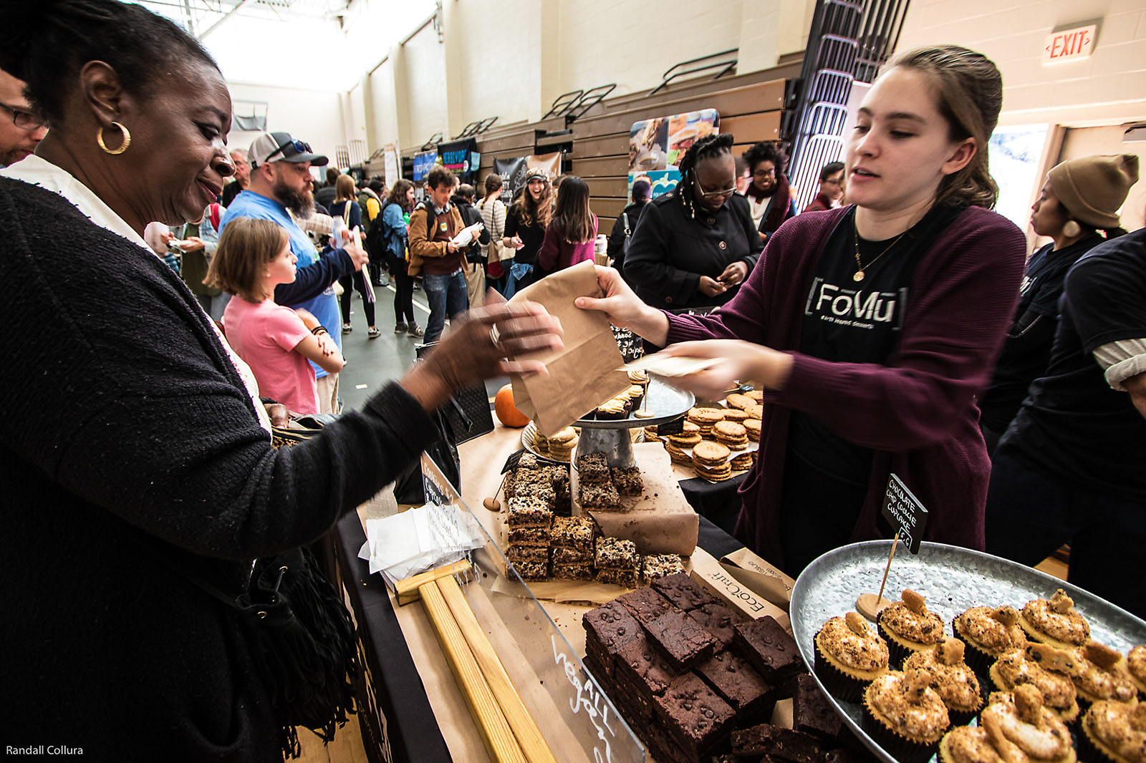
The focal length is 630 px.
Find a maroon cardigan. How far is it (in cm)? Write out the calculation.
Location: (888, 393)
Edges: (765, 555), (988, 211)
Size in pixels = sqrt((988 - 765)**2 + (555 - 211)**2) = 410 px
Real size ~ 54.1 cm
Depth = focal length * real size / size in pixels = 630 * 54.1 / 410 = 83.1 cm
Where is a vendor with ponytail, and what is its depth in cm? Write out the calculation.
Location: (870, 321)
Edges: (788, 568), (957, 51)
Size in pixels = sqrt((957 - 788)**2 + (568 - 51)**2) = 544 px
Real size ~ 77.3 cm
Depth = focal length * real size / size in pixels = 630 * 77.3 / 544 = 89.5 cm
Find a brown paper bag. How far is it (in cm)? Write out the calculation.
Location: (576, 358)
Edges: (563, 427), (579, 263)
Size in pixels = sqrt((579 - 563)**2 + (427 - 263)**2) = 165 px
Real size ~ 21.4 cm
Depth = focal length * real size / size in pixels = 630 * 21.4 / 165 = 81.7 cm
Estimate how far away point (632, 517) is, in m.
1.150
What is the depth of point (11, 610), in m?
0.578
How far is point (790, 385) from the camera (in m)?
0.790
